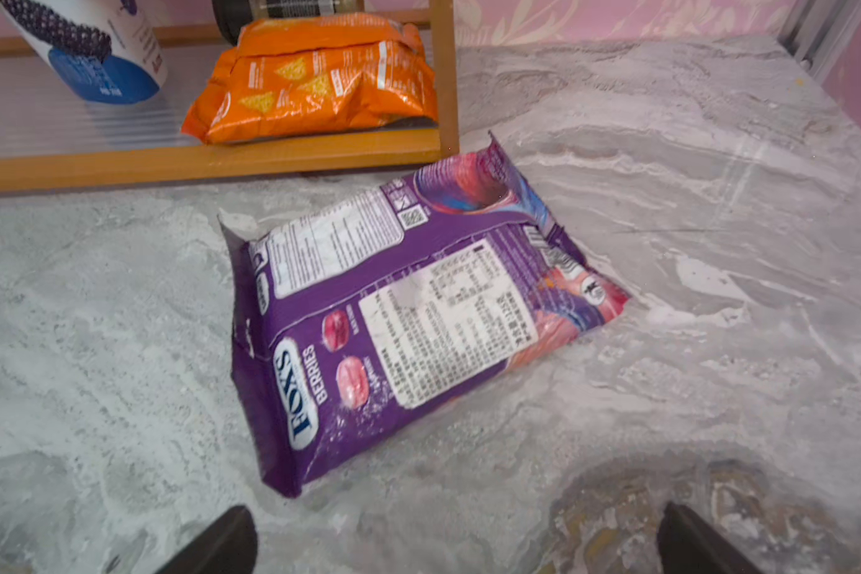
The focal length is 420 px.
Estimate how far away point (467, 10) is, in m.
0.37
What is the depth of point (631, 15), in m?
0.38
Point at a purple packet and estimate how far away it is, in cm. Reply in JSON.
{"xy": [413, 291], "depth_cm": 16.9}
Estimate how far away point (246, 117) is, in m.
0.24
